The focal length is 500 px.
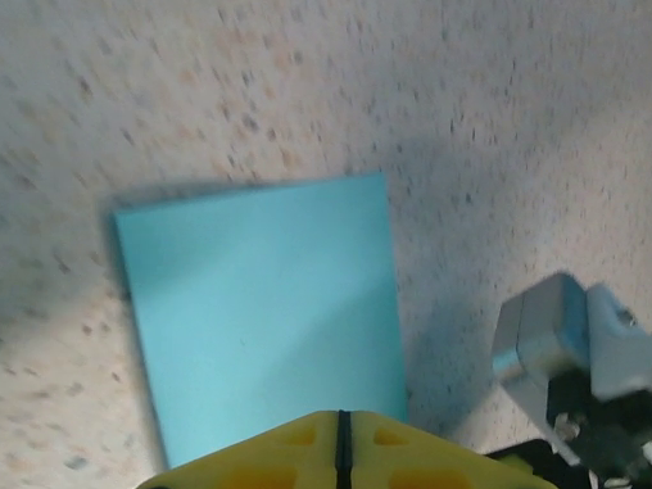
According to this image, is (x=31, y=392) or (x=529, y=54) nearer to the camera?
(x=31, y=392)

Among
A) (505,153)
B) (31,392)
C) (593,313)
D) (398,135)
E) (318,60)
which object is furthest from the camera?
(505,153)

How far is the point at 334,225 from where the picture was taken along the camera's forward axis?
0.168 m

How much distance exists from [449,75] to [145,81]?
5.07 inches

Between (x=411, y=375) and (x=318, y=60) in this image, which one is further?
(x=411, y=375)

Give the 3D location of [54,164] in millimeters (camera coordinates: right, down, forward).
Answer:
(-61, -18, 113)

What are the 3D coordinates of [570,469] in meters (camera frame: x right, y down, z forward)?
(0.082, 0.075, 0.163)

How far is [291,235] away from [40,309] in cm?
7.2

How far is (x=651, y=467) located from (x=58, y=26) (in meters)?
0.174

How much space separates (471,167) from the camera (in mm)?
219

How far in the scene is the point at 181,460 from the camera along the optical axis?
5.34 inches

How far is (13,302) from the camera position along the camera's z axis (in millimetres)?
109

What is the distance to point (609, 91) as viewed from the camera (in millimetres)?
315

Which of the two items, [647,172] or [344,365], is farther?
[647,172]

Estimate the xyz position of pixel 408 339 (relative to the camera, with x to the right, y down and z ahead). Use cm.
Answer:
(3.3, 3.8, 19.6)

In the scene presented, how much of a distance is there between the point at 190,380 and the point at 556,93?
0.240m

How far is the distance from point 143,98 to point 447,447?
10.6 centimetres

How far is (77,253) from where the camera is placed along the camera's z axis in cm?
11.7

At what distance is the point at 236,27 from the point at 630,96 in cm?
31.2

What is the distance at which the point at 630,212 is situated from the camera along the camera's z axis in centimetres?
35.1

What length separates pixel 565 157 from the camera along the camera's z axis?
27.8 cm

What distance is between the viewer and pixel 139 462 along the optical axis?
128mm

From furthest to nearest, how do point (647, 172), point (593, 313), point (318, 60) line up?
point (647, 172) > point (318, 60) > point (593, 313)
